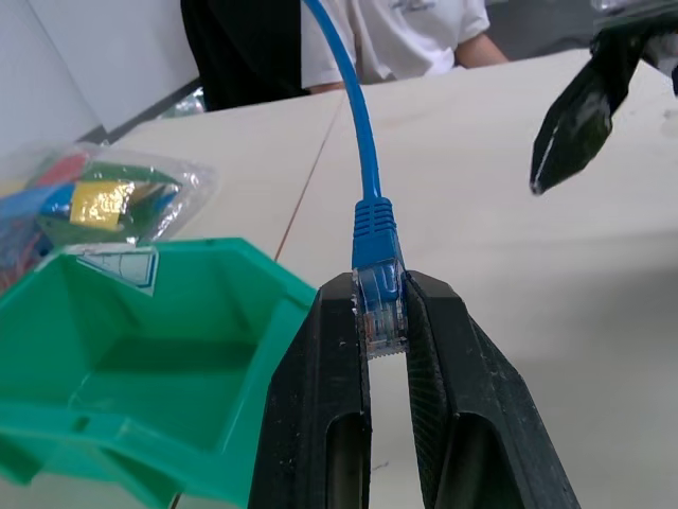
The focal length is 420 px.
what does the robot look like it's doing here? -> It's handling a network cable, holding it by the plug end.
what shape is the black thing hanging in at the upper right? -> tapered, narrowing to a point
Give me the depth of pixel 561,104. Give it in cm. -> 16.3 centimetres
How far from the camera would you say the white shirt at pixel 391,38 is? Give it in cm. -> 82.3 centimetres
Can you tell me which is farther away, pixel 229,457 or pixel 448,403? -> pixel 229,457
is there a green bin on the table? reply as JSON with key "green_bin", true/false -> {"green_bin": true}
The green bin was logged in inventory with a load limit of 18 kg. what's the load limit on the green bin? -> 18 kg
